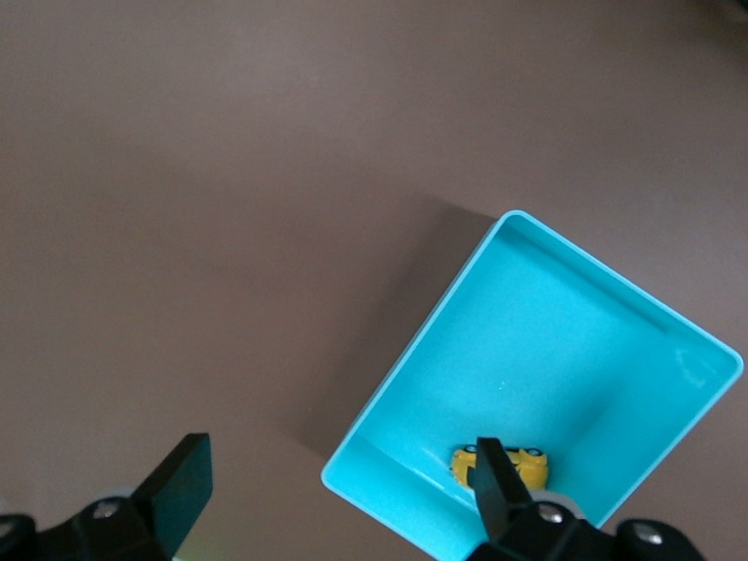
Query: camera image wise should i go up or down to be aiming at the yellow car
Result: down
Query: Looking at the image, how far left or right of the fingertips is the yellow car?
Result: right 18.1 cm
Query: From where this photo was taken, how far away is the yellow car?
Result: about 48.6 cm
